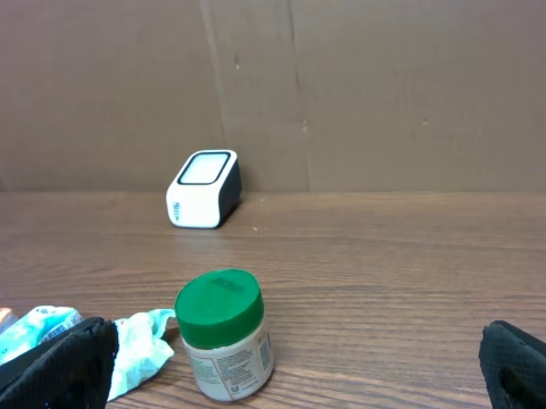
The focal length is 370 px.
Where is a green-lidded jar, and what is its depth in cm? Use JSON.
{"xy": [220, 302], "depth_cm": 27.5}
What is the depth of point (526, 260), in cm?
41.4
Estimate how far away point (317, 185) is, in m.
0.659
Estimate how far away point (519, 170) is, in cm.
56.3
